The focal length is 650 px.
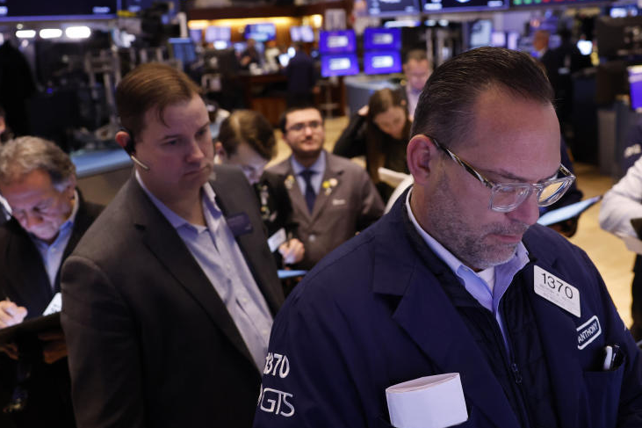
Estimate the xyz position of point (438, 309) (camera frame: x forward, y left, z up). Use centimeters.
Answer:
(113, -20, -17)

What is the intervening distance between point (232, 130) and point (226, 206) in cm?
124

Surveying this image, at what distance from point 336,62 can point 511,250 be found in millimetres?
7997

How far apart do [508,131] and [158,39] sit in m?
5.56

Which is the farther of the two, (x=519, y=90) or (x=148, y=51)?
(x=148, y=51)

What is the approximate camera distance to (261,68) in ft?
50.9

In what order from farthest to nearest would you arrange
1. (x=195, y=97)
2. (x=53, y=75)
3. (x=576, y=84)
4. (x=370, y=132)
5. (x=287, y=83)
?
(x=287, y=83) > (x=576, y=84) > (x=53, y=75) > (x=370, y=132) > (x=195, y=97)

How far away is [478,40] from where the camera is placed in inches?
356

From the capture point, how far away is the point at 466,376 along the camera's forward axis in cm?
110

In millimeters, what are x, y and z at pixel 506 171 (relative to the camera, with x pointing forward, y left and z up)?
(1130, -325, 74)

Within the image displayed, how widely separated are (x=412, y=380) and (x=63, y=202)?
1612mm

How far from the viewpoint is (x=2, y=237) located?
227 centimetres

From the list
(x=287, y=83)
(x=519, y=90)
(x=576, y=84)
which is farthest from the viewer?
(x=287, y=83)

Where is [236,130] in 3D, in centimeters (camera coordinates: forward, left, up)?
(321, 41, 41)

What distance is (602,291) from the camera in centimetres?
140

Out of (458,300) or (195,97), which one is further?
(195,97)

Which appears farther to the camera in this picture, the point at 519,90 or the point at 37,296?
the point at 37,296

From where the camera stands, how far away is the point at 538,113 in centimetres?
113

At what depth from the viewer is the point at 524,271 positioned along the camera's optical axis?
4.16 feet

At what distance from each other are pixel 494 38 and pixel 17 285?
10.3m

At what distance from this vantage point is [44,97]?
16.8 ft

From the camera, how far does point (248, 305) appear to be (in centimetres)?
190

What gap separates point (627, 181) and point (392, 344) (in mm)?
1987
